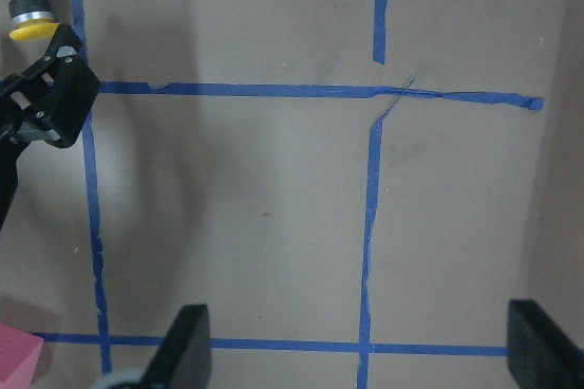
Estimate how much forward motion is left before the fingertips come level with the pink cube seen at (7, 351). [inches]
9.8
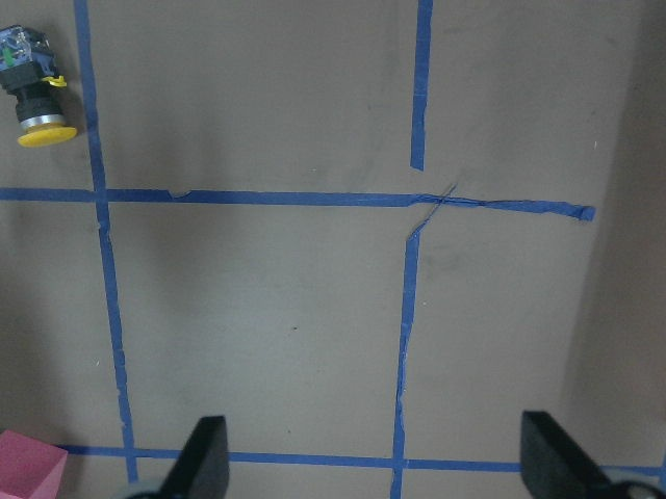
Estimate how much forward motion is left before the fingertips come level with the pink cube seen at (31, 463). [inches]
9.2
